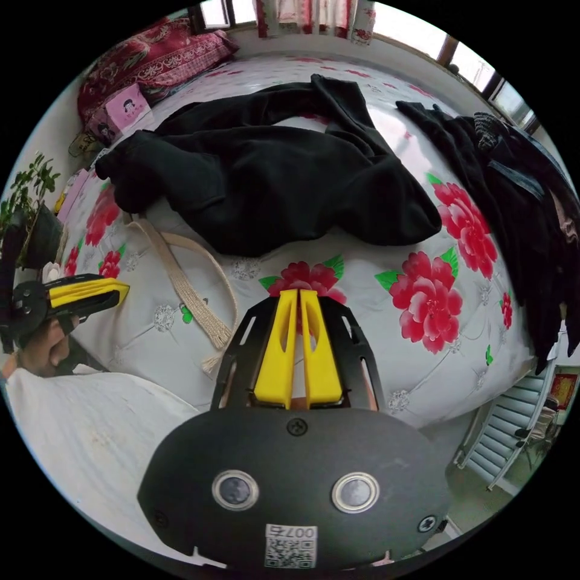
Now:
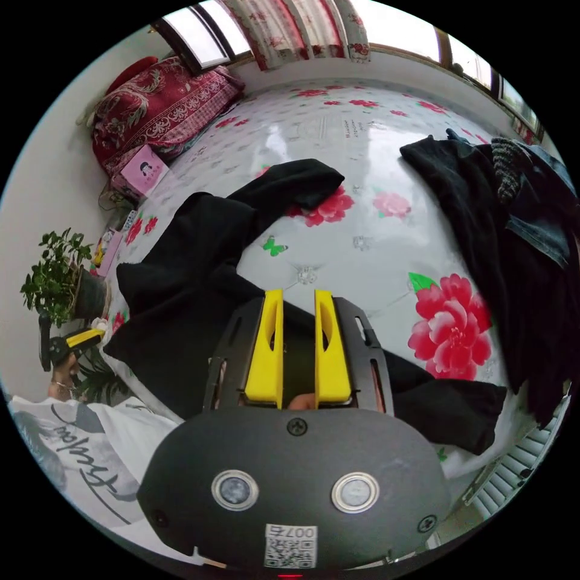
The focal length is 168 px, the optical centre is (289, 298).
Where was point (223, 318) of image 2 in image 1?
[231, 175]
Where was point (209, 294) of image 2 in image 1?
[211, 158]
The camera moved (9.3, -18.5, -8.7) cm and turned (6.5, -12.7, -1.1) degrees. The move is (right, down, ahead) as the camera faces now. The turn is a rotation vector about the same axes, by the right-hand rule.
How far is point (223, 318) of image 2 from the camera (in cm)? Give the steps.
In image 1: (231, 175)
Lens distortion: too large to triangulate
Estimated depth ≈ 30.7 cm
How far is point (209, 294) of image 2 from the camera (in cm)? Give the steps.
In image 1: (211, 158)
Lens distortion: too large to triangulate
Estimated depth ≈ 32.2 cm
